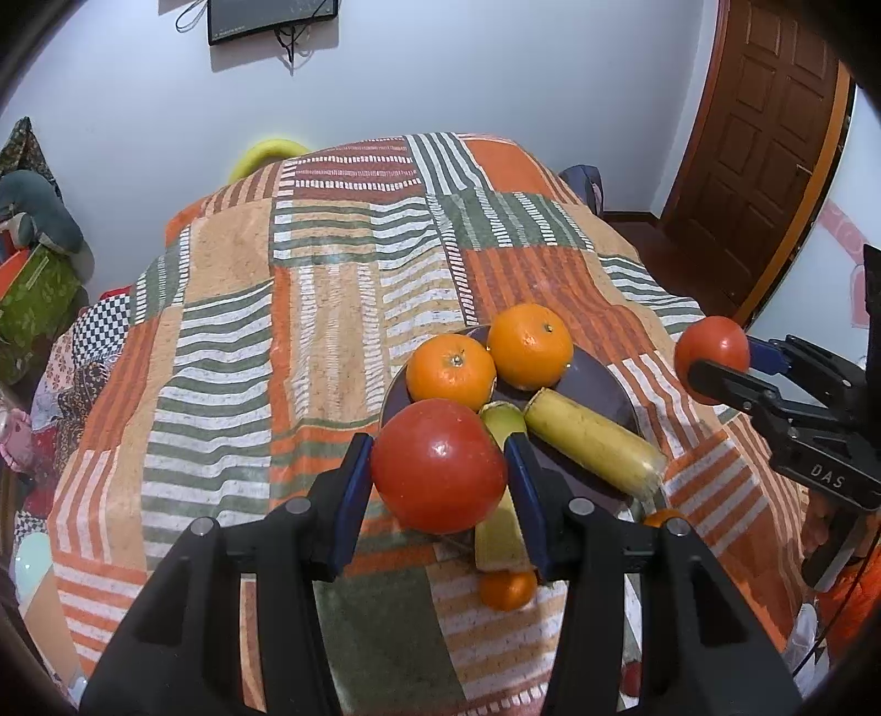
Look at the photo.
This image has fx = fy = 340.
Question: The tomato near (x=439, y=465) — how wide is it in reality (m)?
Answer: 0.041 metres, roughly.

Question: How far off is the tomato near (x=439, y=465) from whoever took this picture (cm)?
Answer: The camera is 9.5 centimetres from the tomato near (x=439, y=465).

